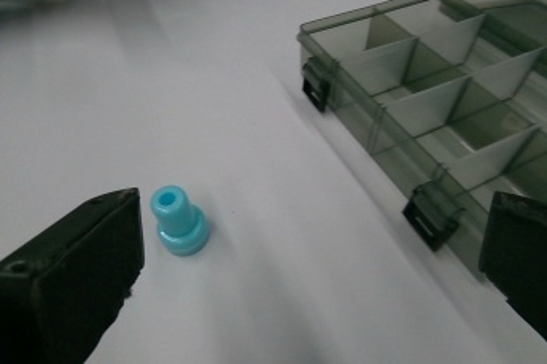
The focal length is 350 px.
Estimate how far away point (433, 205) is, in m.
0.17
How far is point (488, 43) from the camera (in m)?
0.26
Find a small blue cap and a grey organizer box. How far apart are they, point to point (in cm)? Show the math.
Small blue cap: at (182, 220), depth ≈ 16.8 cm
Grey organizer box: at (463, 78), depth ≈ 20.4 cm
Offset in the image plane ≈ 17.6 cm
Depth offset = 20.4 - 16.8 = 3.6 cm
Total distance = sqrt(offset in the image plane^2 + depth offset^2) = sqrt(17.6^2 + 3.6^2) = 18.0 cm
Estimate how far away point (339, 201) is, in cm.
20.4
